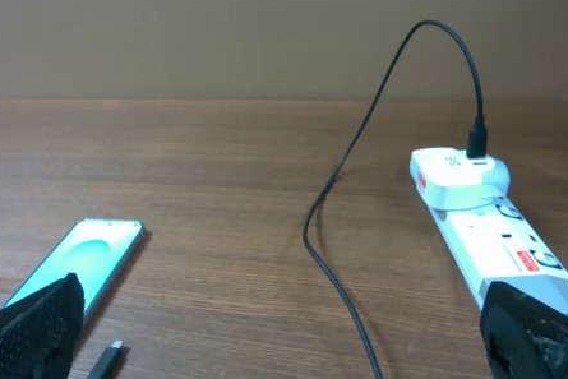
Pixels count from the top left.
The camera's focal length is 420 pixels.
The phone sits 354 mm from the camera.
Seen from the wrist camera, the phone is offset from the fingertips by 162 mm left.
